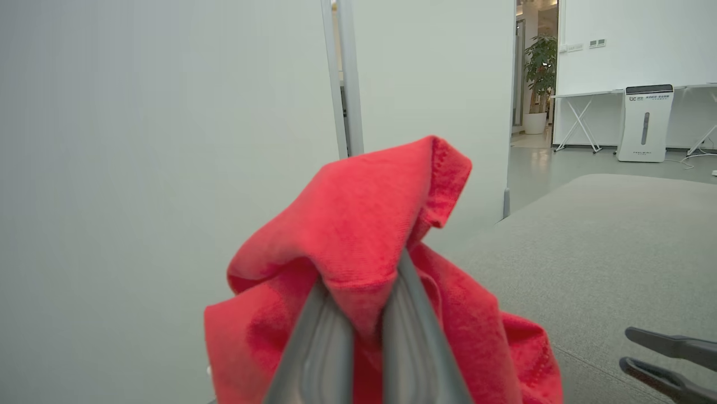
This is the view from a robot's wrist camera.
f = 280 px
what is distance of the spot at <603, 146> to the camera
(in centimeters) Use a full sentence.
The estimated depth of the spot at <603, 146> from the camera is 321.1 centimeters.
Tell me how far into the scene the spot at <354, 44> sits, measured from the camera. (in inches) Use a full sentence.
From the viewpoint of this photo, the spot at <354, 44> is 27.3 inches away.
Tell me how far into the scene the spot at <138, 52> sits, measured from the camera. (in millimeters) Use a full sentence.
From where the picture was taken, the spot at <138, 52> is about 432 millimeters away.
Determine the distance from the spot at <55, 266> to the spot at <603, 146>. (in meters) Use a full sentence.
Between the spot at <55, 266> and the spot at <603, 146>, the distance is 4.489 meters.
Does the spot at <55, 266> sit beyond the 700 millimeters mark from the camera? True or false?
false
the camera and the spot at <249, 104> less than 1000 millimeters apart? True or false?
true
